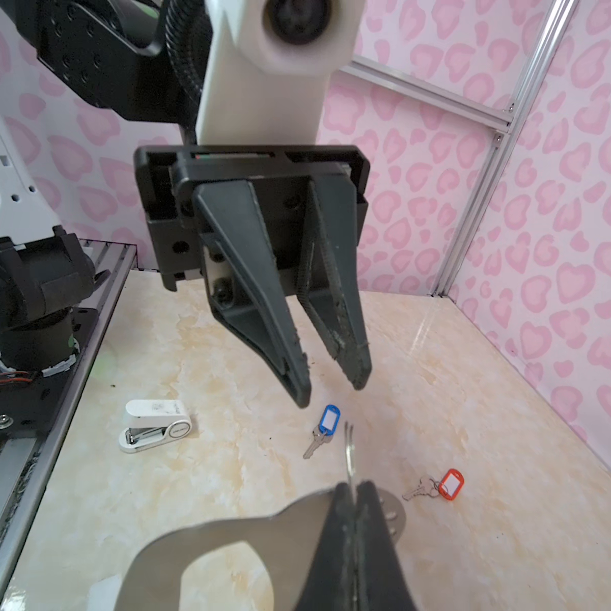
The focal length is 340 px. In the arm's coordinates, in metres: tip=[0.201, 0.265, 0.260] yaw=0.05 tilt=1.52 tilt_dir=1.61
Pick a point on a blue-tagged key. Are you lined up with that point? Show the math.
Blue-tagged key: pixel (323, 434)
Going straight down, the gripper lands: below the image
Offset right in the image ≈ 0.033 m
Offset up in the image ≈ 0.244 m
Image right, in the arm's axes = (cos(yaw), sin(yaw)) = (cos(0.05), sin(0.05)) = (0.999, 0.050)
Image up, in the arm's axes = (-sin(yaw), cos(yaw)) = (-0.050, 0.999)
Move = offset right · image right + offset up · image up = 0.033 · (0.999, 0.050) + 0.244 · (-0.050, 0.999) = (0.021, 0.245) m
Target = tip + move = (0.201, 0.265) + (0.021, 0.245) = (0.222, 0.510) m
Distance to move = √(0.021² + 0.245²) = 0.246 m
Lined up (within 0.02 m)? 0.246 ≥ 0.02, so no
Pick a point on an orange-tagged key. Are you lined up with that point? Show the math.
Orange-tagged key: pixel (452, 482)
Going straight down, the gripper lands: below the image
Offset right in the image ≈ 0.200 m
Offset up in the image ≈ 0.210 m
Image right, in the arm's axes = (cos(yaw), sin(yaw)) = (cos(0.05), sin(0.05)) = (0.999, 0.050)
Image up, in the arm's axes = (-sin(yaw), cos(yaw)) = (-0.050, 0.999)
Move = offset right · image right + offset up · image up = 0.200 · (0.999, 0.050) + 0.210 · (-0.050, 0.999) = (0.189, 0.220) m
Target = tip + move = (0.201, 0.265) + (0.189, 0.220) = (0.390, 0.485) m
Distance to move = √(0.189² + 0.220²) = 0.290 m
Lined up (within 0.02 m)? 0.290 ≥ 0.02, so no
